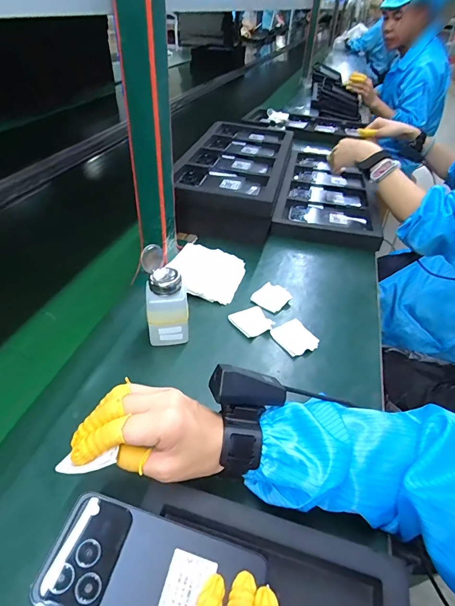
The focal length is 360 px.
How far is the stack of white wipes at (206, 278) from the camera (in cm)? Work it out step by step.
Edge pixels: (169, 262), (237, 289)
Physical size ≈ 12.3 cm
Apparent size = √((237 − 169)² + (289 − 262)²) = 73 px
Depth = focal length × physical size / apparent size = 360 × 12.3 / 73 = 60.7 cm
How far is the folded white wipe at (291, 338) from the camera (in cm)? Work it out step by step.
Edge pixels: (282, 323), (312, 351)
Physical size ≈ 5.9 cm
Apparent size = √((312 − 282)² + (351 − 323)²) = 41 px
Depth = focal length × physical size / apparent size = 360 × 5.9 / 41 = 51.8 cm
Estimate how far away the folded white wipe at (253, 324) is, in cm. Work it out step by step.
Edge pixels: (227, 316), (273, 323)
Physical size ≈ 6.9 cm
Apparent size = √((273 − 227)² + (323 − 316)²) = 47 px
Depth = focal length × physical size / apparent size = 360 × 6.9 / 47 = 52.9 cm
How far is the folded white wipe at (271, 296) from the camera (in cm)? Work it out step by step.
Edge pixels: (258, 289), (284, 306)
Physical size ≈ 5.0 cm
Apparent size = √((284 − 258)² + (306 − 289)²) = 31 px
Depth = focal length × physical size / apparent size = 360 × 5.0 / 31 = 58.1 cm
